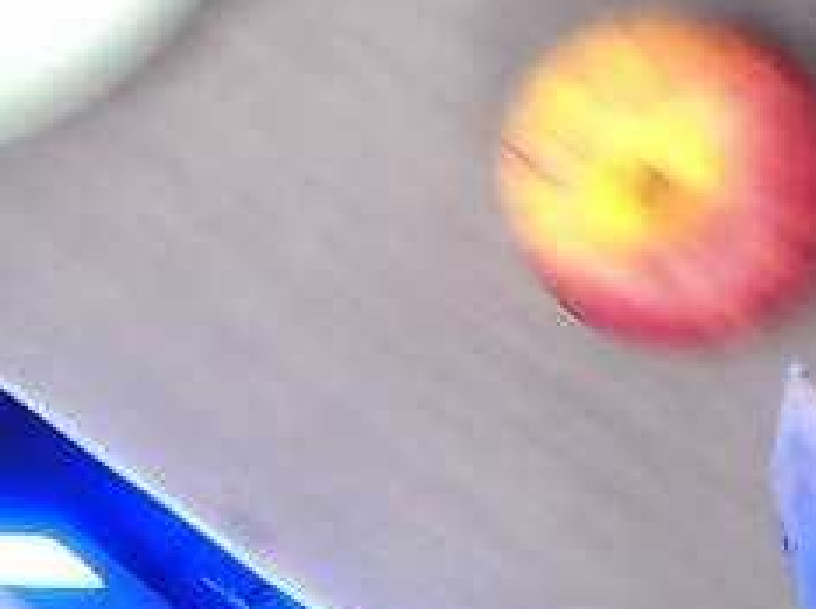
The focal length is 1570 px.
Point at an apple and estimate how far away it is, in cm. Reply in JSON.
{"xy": [677, 166], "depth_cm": 31.9}
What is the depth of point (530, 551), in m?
0.375
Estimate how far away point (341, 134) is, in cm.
40.7
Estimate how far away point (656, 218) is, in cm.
32.0
